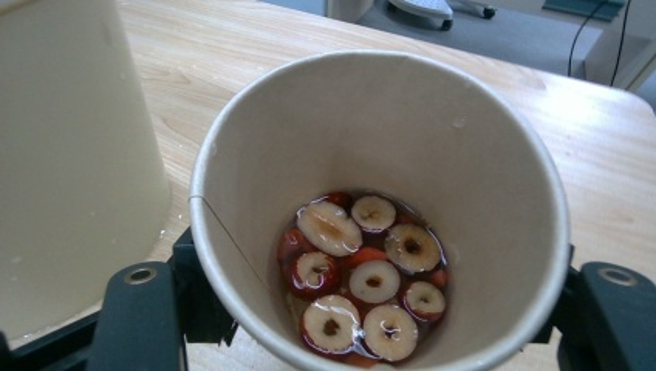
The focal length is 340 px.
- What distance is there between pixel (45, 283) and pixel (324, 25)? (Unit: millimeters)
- roughly 350 mm
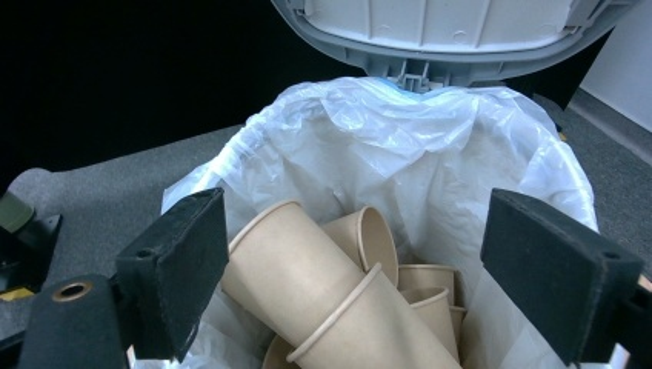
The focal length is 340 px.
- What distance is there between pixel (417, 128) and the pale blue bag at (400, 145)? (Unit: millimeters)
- roughly 16 mm
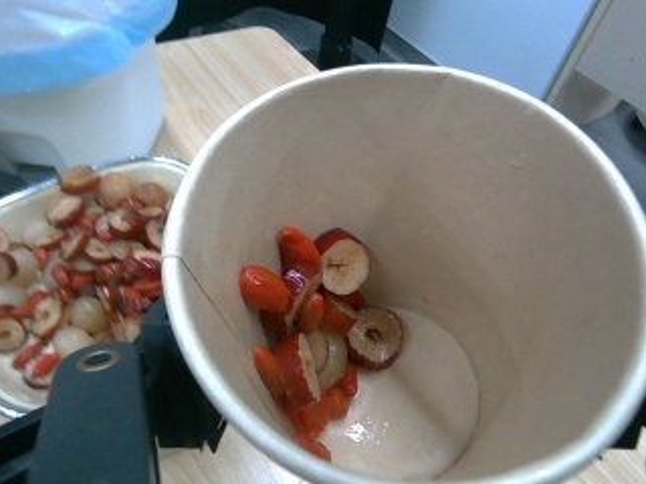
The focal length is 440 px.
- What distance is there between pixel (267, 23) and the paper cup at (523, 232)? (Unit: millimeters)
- roughly 1935 mm
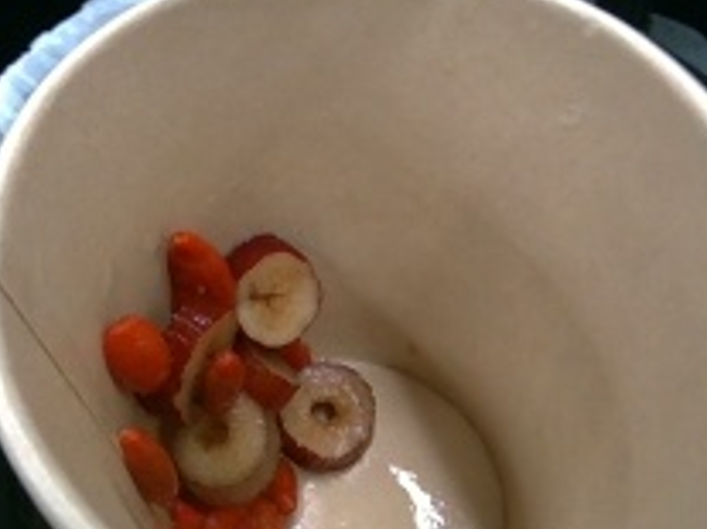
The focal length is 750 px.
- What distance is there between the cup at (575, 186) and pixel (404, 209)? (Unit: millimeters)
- roughly 43 mm
